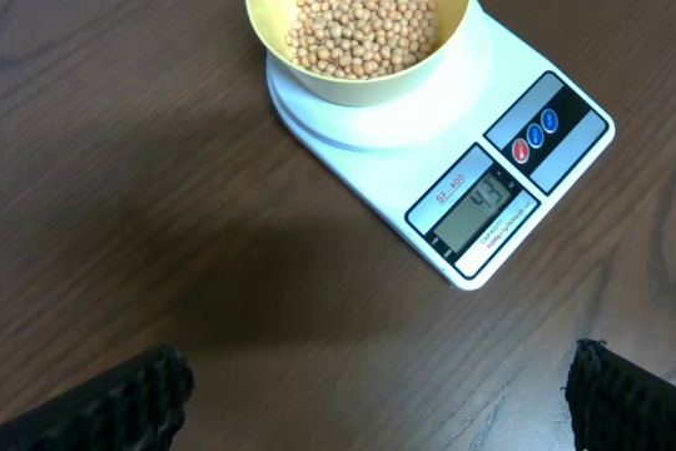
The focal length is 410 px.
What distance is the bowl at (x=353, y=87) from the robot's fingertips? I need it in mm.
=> 145
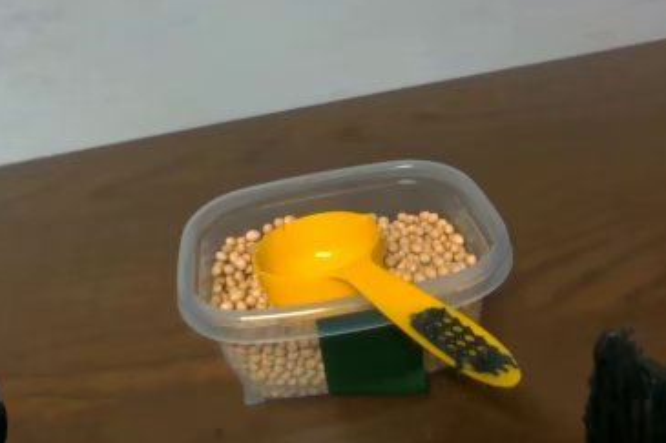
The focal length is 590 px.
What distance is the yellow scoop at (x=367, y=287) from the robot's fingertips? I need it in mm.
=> 161
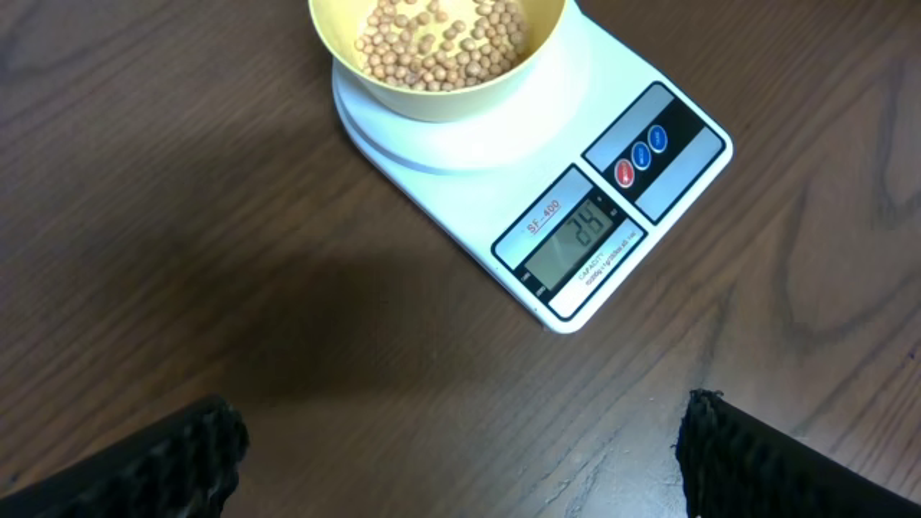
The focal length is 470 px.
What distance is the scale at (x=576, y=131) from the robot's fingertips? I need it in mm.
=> 202
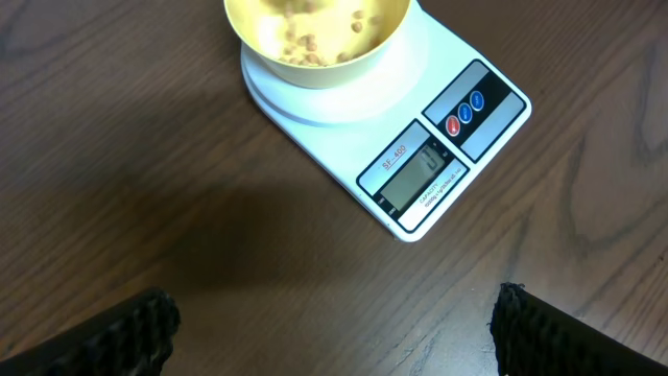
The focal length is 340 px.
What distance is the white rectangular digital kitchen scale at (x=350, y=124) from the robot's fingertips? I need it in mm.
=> 171
